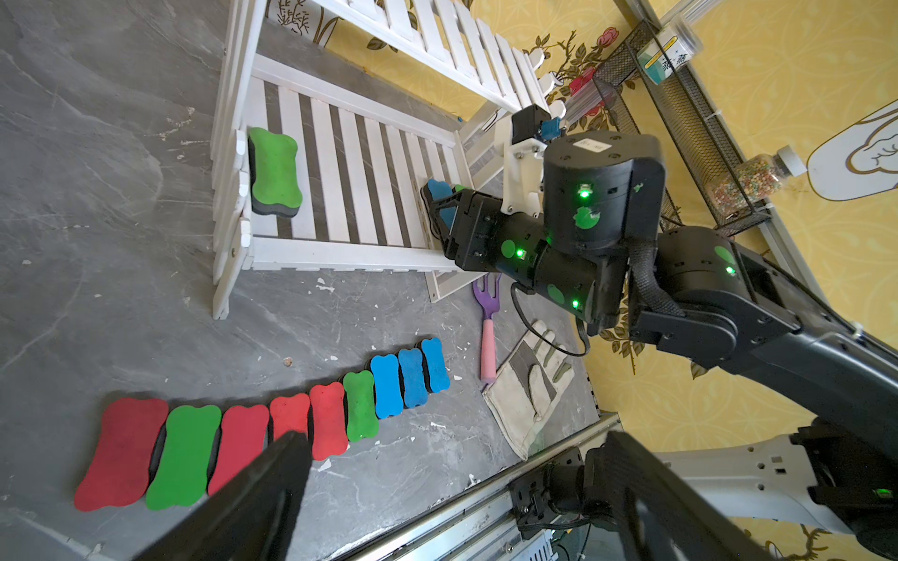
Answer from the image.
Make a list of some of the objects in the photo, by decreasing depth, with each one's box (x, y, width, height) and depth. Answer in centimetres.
1. purple hand fork: [472, 273, 29, 111], 59.9 cm
2. clear plastic jar: [637, 15, 66, 70], 59.9 cm
3. black mesh shelf: [593, 21, 178, 215], 58.7 cm
4. beige work glove: [483, 320, 90, 140], 58.3 cm
5. clear plastic jar: [706, 145, 101, 73], 49.6 cm
6. white wooden rack: [211, 0, 335, 319], 36.8 cm
7. green eraser: [342, 370, 37, 72], 36.3 cm
8. red eraser: [310, 382, 38, 79], 33.6 cm
9. red eraser: [270, 393, 40, 47], 32.0 cm
10. red eraser: [207, 405, 62, 91], 29.3 cm
11. green eraser: [145, 405, 77, 105], 26.2 cm
12. green eraser: [247, 127, 56, 91], 25.7 cm
13. red eraser: [74, 398, 95, 114], 24.2 cm

